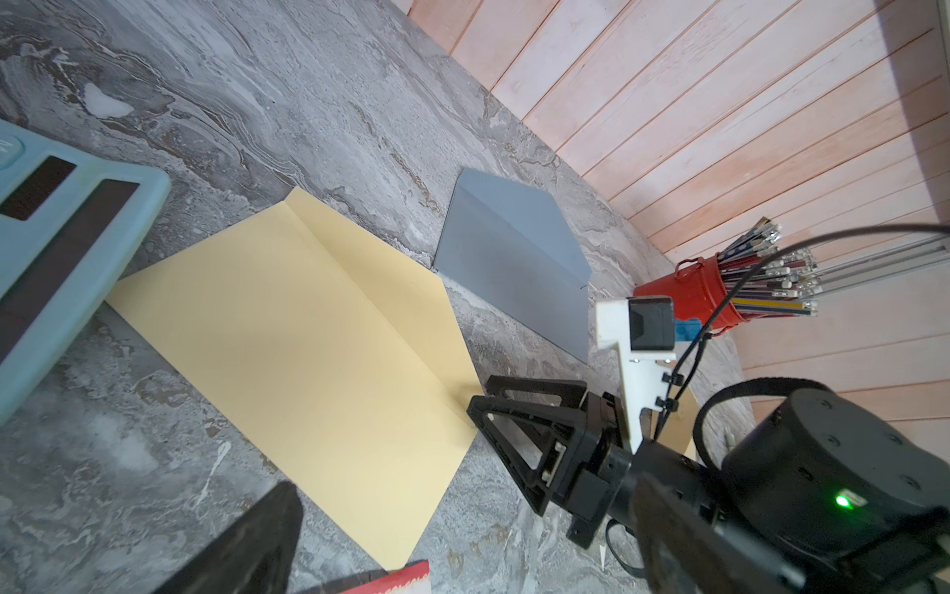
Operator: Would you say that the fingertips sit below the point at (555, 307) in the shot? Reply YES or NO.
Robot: YES
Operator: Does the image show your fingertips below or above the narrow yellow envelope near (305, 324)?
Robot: below
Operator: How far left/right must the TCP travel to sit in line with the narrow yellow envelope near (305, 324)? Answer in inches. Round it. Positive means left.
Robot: 4
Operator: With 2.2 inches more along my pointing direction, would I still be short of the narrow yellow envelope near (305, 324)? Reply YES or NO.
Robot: YES
